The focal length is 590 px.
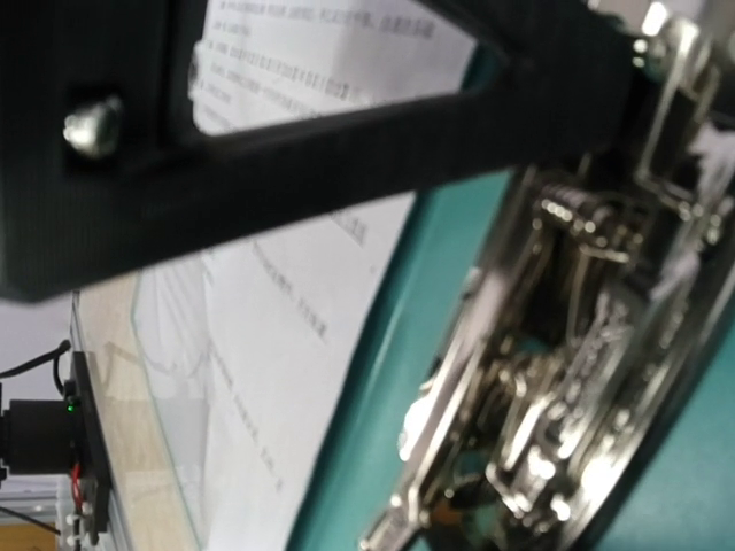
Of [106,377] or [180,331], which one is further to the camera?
[106,377]

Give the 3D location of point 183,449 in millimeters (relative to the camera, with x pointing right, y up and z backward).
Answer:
(-74, -72, -233)

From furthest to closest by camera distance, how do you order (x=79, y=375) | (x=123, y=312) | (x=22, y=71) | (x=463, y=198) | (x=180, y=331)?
1. (x=79, y=375)
2. (x=123, y=312)
3. (x=180, y=331)
4. (x=463, y=198)
5. (x=22, y=71)

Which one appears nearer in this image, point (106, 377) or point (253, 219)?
point (253, 219)

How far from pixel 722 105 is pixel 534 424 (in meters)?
0.048

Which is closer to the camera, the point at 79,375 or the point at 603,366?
the point at 603,366

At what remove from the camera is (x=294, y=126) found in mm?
66

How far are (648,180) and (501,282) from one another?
24 millimetres

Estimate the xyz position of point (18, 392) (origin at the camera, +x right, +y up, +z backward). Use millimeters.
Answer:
(-413, -140, -638)

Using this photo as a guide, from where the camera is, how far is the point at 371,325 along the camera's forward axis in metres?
0.125

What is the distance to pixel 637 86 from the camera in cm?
7.2

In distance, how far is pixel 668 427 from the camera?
66 millimetres

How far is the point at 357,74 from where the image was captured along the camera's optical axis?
0.450 ft

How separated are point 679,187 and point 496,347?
1.31 inches

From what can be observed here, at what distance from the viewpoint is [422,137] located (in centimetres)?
6.6

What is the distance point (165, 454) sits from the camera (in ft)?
0.842

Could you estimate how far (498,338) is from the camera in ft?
0.270

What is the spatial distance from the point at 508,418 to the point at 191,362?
17.3 cm

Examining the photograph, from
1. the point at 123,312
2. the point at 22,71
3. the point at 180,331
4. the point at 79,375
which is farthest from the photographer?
the point at 79,375

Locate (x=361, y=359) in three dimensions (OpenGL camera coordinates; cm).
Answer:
(0.0, -1.8, -12.7)

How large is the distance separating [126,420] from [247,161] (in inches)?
12.84

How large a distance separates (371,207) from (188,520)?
0.168m

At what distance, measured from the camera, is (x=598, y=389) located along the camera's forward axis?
0.071 meters
